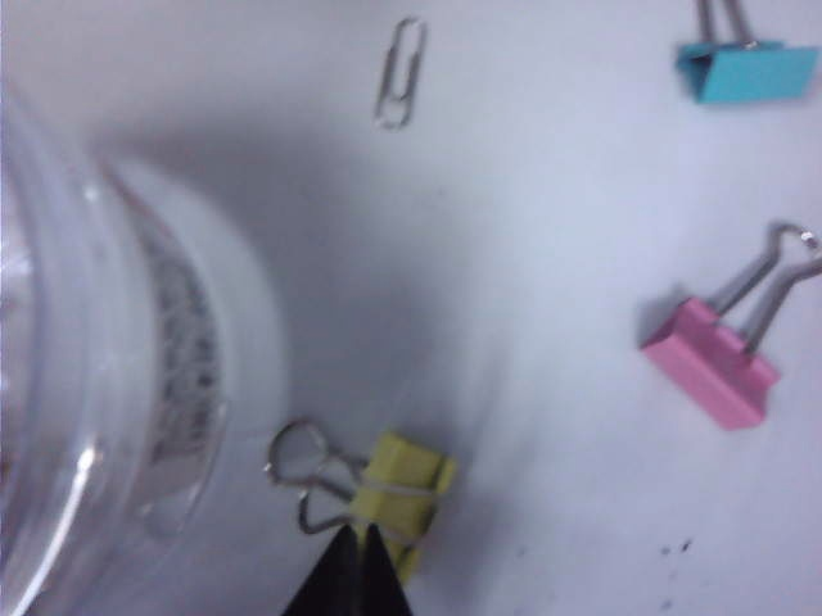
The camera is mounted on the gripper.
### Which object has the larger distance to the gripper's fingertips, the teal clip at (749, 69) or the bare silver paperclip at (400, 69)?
the teal clip

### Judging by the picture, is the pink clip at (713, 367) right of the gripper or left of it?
right

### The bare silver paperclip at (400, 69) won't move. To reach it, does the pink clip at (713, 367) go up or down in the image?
up

